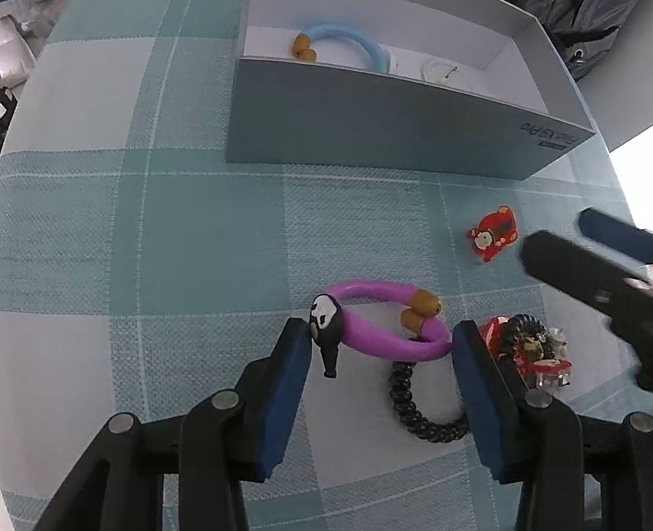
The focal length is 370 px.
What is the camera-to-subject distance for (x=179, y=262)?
0.14 m

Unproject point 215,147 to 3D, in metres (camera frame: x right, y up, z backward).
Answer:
(-0.050, 0.051, -0.151)

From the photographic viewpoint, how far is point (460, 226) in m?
0.18

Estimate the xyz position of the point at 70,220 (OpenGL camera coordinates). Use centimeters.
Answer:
(-10.8, 1.6, -12.4)

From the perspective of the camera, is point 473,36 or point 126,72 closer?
point 126,72

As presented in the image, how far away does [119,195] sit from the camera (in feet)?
0.44

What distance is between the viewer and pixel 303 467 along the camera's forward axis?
12.7 centimetres

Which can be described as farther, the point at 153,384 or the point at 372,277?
the point at 372,277

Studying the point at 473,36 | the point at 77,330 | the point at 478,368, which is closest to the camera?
the point at 478,368

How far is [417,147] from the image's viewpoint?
155 mm

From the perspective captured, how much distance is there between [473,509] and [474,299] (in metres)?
0.11

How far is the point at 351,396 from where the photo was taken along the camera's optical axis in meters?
0.14

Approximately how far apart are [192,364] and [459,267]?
0.13 meters

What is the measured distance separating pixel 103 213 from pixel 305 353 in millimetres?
100

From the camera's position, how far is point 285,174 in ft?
0.52

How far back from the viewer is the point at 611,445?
5.4 centimetres

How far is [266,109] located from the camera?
0.389ft

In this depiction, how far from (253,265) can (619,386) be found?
246mm

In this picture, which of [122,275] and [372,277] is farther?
[372,277]

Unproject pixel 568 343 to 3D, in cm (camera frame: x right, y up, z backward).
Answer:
(14.1, -4.9, -17.9)

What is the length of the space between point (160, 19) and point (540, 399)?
0.799 ft

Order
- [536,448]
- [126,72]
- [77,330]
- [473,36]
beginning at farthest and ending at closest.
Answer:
[473,36] > [126,72] > [77,330] > [536,448]

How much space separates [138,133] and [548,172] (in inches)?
9.81
